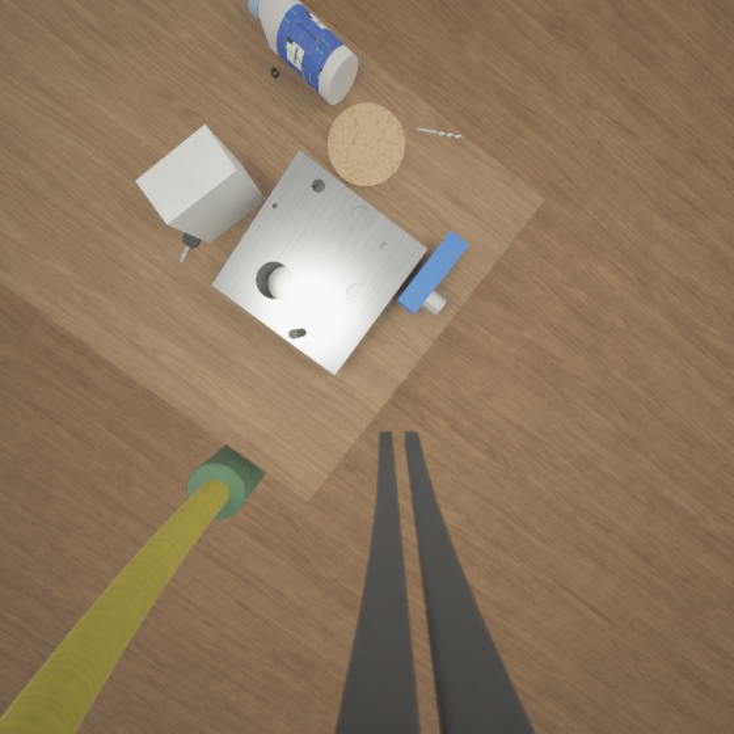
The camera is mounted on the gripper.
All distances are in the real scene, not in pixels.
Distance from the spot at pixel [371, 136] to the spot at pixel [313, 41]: 113 mm
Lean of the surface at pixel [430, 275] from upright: 90°
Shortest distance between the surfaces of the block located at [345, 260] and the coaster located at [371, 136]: 16 mm
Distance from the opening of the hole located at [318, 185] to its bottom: 18 mm
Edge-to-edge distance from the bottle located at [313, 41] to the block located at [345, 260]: 74 mm
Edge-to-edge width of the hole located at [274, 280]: 47 mm
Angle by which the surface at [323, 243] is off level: 0°
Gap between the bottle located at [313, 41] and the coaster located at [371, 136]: 12 mm
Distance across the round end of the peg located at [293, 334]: 12 mm
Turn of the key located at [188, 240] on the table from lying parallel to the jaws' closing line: 79°
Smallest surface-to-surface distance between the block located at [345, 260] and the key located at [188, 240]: 68 mm
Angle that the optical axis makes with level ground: 82°
